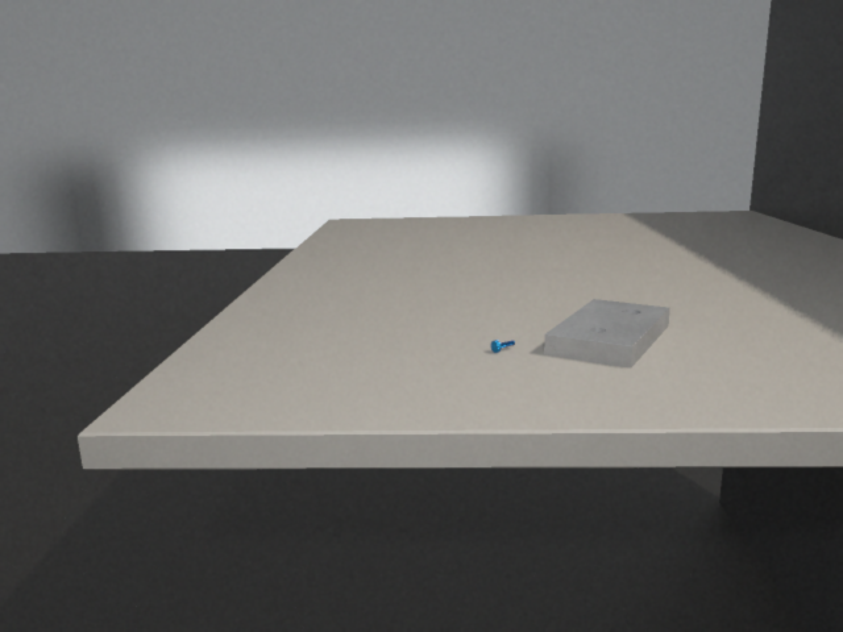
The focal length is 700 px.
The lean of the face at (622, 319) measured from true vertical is 88°.
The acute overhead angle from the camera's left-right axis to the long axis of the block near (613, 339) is 59°.
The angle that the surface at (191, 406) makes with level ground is 0°.
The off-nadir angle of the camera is 74°.
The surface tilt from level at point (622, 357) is 90°.
